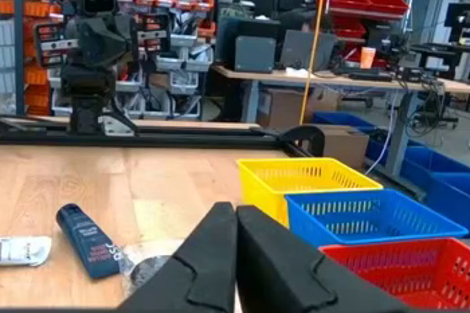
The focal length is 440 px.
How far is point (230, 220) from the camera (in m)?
0.09
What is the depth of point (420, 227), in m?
0.48
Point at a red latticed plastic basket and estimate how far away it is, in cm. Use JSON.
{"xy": [433, 272], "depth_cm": 42.4}
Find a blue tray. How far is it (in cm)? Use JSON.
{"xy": [345, 216], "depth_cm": 51.0}
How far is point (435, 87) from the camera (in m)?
2.16
